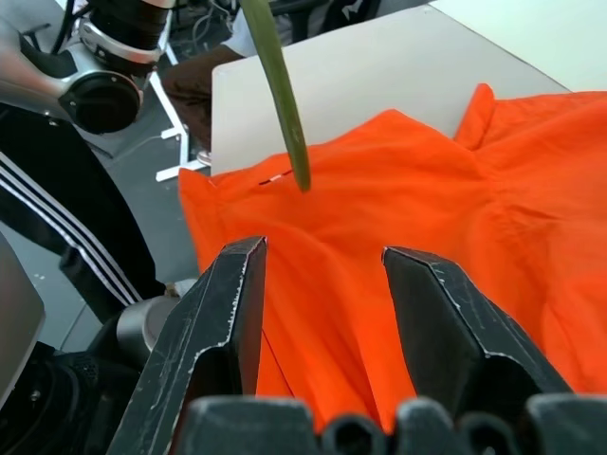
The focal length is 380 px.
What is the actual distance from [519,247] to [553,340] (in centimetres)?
6.0

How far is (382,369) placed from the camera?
201 mm

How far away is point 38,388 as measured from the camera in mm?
284

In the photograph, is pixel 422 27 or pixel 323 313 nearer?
pixel 323 313

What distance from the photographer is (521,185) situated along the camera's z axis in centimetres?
27.0

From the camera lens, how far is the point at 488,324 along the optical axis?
0.062 meters

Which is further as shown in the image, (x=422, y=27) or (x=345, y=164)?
(x=422, y=27)

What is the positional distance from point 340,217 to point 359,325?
9.8 centimetres

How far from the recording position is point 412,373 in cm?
8.3

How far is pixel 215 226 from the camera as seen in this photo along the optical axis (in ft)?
1.059

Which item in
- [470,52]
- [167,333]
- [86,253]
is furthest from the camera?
[86,253]

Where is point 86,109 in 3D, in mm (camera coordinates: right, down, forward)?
(-198, -110, 347)

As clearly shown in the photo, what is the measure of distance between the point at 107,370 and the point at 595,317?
0.385 meters

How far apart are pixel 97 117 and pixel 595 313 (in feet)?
1.368

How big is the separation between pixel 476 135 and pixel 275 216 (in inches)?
7.25

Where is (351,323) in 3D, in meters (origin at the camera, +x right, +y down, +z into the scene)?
(0.032, 0.059, 0.227)

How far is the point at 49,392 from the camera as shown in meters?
0.290

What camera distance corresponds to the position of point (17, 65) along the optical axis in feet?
1.036

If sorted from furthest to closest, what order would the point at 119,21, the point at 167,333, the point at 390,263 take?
the point at 119,21 > the point at 390,263 > the point at 167,333

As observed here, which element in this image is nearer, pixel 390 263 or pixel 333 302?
pixel 390 263

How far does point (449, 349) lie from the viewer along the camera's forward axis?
0.066 meters

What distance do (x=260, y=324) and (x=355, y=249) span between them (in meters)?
0.194

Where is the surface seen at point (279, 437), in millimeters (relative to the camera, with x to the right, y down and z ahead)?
(-2, 25, 44)
